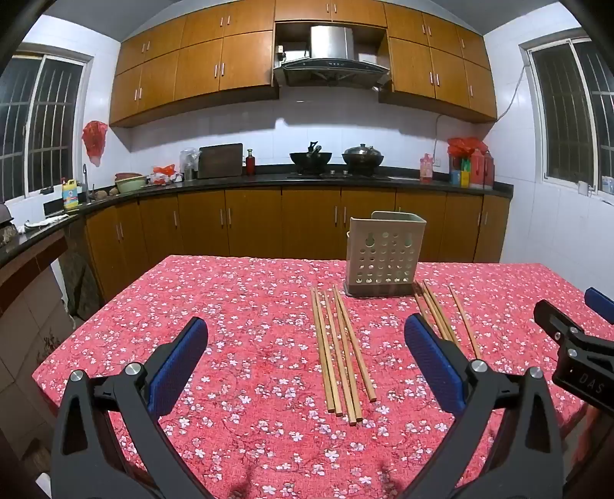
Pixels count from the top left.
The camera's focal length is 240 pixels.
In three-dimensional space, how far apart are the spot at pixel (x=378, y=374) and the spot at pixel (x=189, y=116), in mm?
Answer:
Straight line: 2397 millimeters.
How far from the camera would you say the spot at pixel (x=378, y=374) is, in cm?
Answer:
That's 24.4 centimeters.
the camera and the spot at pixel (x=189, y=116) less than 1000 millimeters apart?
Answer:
no
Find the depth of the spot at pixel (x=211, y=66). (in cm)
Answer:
Roughly 131.6 centimeters from the viewpoint.
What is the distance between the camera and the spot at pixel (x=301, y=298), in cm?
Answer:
Close to 41.5 centimeters.
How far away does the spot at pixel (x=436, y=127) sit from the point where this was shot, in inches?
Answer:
Somewhere near 71.0 inches.
